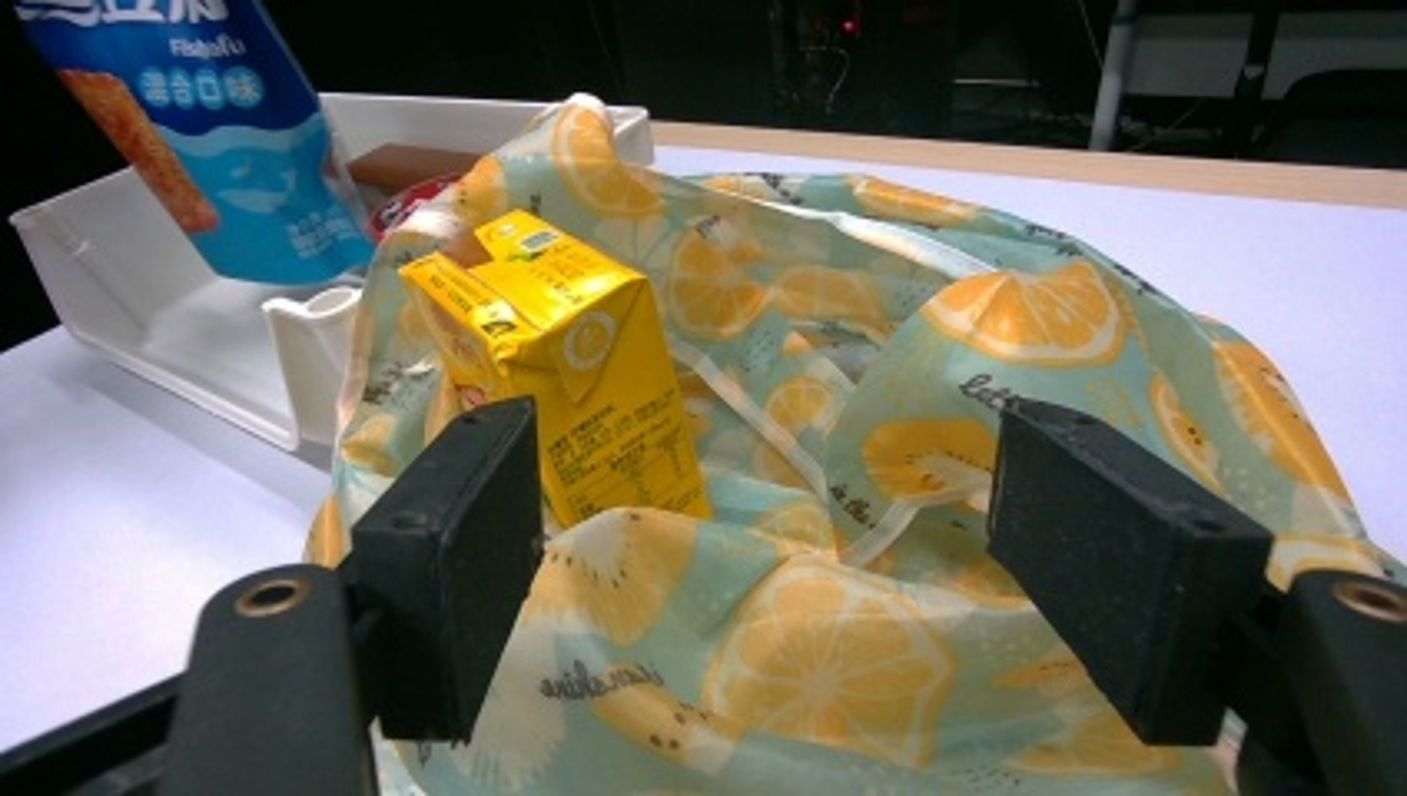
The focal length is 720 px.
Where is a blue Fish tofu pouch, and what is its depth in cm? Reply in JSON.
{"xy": [177, 71], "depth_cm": 31.2}
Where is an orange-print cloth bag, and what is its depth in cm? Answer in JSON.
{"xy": [794, 645], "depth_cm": 13.0}
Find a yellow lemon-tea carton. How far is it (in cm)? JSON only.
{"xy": [539, 316], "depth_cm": 16.0}
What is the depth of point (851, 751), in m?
0.126
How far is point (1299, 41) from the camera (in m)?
1.257
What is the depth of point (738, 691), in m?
0.132
